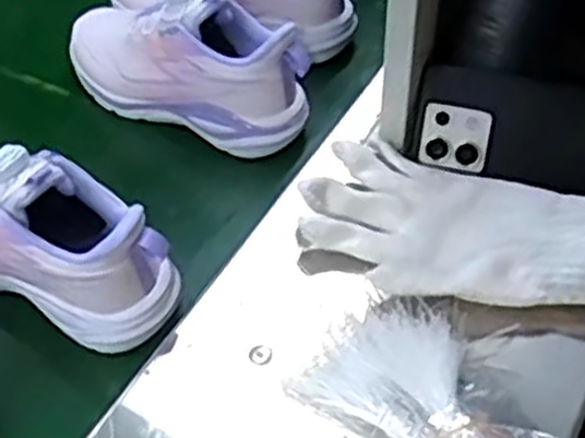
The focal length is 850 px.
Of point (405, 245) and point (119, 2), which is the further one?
point (119, 2)

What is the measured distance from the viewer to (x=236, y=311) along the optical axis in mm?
535

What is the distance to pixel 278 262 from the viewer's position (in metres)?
0.556

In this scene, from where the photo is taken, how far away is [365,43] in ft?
2.472

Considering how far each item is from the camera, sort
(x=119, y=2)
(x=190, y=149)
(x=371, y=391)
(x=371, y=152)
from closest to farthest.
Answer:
1. (x=371, y=391)
2. (x=371, y=152)
3. (x=190, y=149)
4. (x=119, y=2)

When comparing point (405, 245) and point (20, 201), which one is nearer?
point (20, 201)

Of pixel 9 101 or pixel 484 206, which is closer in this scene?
pixel 484 206

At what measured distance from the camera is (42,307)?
1.783ft

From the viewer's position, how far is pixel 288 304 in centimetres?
53.7

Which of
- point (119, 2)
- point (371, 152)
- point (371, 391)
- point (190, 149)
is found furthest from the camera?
point (119, 2)

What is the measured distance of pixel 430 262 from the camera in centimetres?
53.1

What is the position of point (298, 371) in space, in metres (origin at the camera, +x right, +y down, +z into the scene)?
(0.004, 0.090, 0.505)

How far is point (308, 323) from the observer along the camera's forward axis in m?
0.525

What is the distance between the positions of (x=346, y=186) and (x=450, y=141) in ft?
0.277

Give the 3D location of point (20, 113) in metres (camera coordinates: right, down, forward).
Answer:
(-0.223, -0.087, 0.697)

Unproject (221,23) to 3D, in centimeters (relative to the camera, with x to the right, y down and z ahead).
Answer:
(-5.5, -15.1, 65.2)

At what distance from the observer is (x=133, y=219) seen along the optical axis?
0.487 m

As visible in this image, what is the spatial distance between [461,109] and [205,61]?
0.187 metres

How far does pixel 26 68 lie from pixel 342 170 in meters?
0.316

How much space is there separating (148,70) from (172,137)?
60mm

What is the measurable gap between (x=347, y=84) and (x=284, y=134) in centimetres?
12.7

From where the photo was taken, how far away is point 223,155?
0.663m
